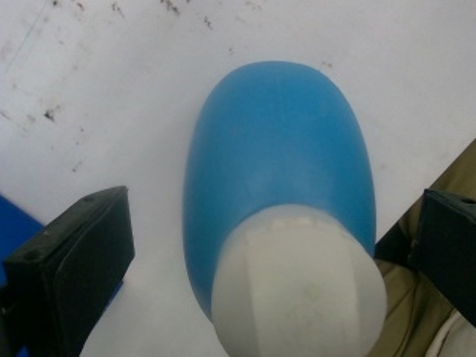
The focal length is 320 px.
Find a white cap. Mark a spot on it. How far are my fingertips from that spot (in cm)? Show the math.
Where the fingertips would meet: at (269, 197), depth ≈ 11.2 cm
White cap: at (299, 296), depth ≈ 4.5 cm
Forward = object depth − fingertip depth = 4.5 − 11.2 = -6.7 cm
Right of the fingertips ≈ -0.2 cm
Down from the fingertips ≈ 1.0 cm
Straight-line distance = √(forward² + right² + down²) = √((-6.7)² + (-0.2)² + 1.0²) = 6.8 cm
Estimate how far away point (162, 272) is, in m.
0.262
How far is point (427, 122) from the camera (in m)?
0.236
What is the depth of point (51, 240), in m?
0.067
